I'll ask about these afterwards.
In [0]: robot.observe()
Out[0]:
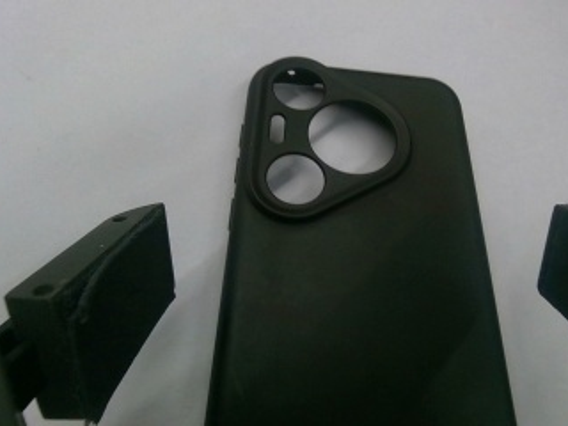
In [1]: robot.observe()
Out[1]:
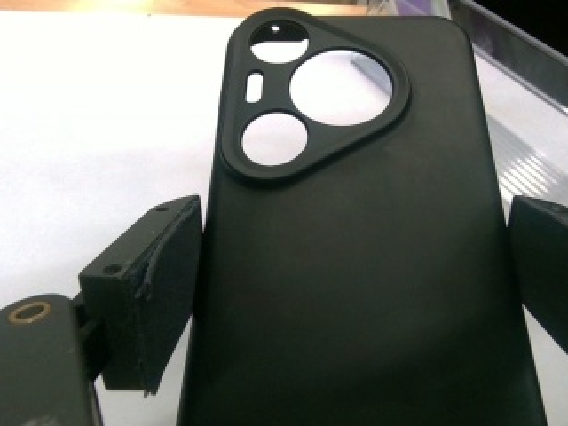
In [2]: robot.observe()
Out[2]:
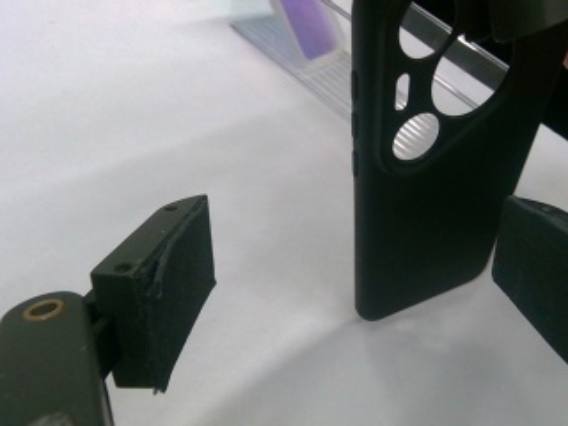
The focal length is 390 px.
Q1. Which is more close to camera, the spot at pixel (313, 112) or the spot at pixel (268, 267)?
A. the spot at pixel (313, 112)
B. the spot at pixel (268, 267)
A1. B

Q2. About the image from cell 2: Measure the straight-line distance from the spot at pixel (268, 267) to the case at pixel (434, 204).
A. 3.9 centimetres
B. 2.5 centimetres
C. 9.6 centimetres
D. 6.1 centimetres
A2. C

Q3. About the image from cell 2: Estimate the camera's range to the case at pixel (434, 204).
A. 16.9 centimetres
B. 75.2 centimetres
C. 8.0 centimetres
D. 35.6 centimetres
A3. A

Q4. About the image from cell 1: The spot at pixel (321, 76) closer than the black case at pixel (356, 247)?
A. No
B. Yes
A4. A

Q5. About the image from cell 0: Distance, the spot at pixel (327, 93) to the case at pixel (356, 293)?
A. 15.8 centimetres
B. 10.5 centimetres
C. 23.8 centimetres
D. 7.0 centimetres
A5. D

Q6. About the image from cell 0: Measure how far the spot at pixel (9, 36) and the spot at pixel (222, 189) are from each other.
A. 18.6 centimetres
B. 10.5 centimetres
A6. B

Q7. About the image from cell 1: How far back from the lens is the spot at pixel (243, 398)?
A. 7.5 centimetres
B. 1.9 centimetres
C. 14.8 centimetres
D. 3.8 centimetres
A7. A

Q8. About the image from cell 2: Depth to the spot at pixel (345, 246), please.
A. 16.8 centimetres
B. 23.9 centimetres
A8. B

